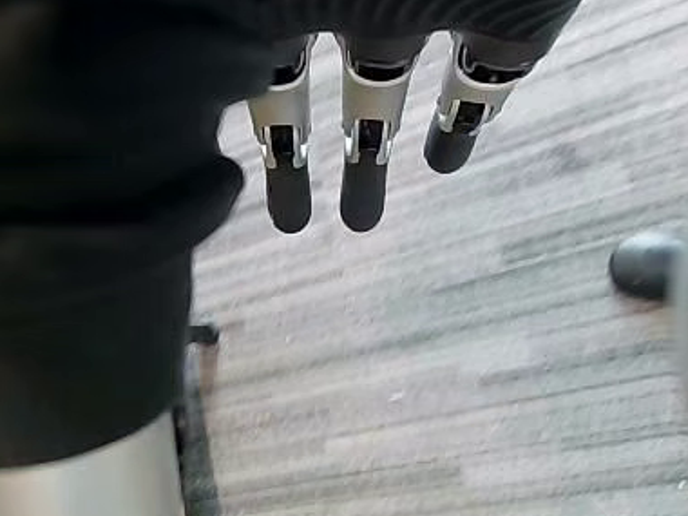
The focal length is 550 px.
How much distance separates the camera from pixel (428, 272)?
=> 58.5cm
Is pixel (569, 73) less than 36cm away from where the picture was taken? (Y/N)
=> N
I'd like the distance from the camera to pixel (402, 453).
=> 58.4cm
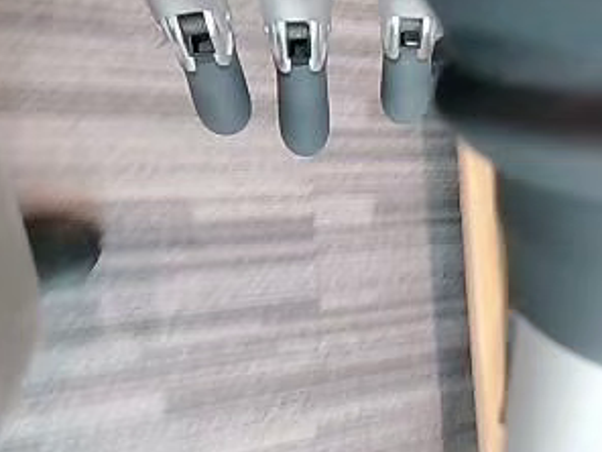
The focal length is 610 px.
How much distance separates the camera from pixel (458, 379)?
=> 68.6cm
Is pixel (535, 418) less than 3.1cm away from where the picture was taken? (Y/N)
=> N
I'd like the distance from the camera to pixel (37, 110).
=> 52.3cm
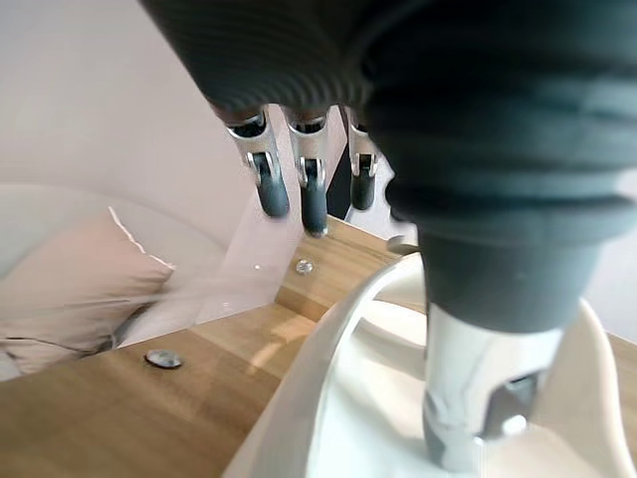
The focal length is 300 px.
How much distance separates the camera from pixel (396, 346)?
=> 12.9cm
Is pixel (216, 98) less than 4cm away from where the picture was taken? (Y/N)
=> N
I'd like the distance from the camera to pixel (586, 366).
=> 12.8cm
